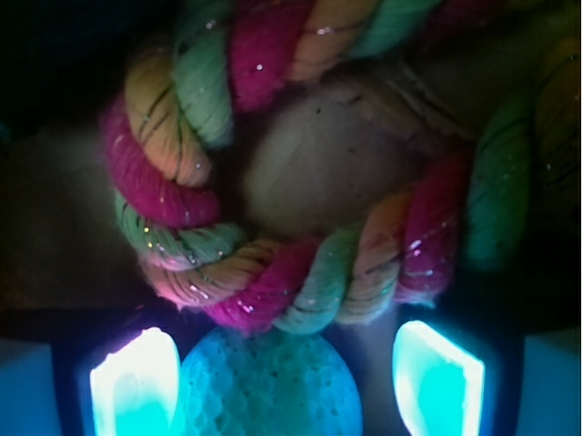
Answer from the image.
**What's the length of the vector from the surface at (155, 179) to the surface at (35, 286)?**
It's about 84 mm.

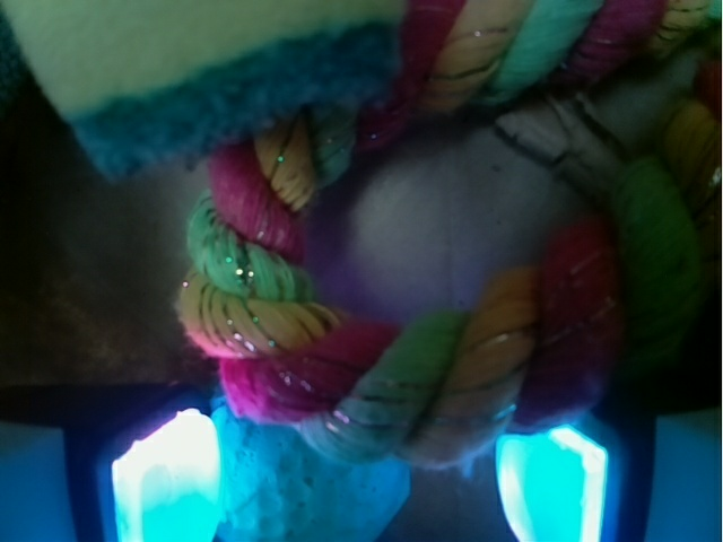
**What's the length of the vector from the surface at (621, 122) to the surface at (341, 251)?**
It's about 66 mm.

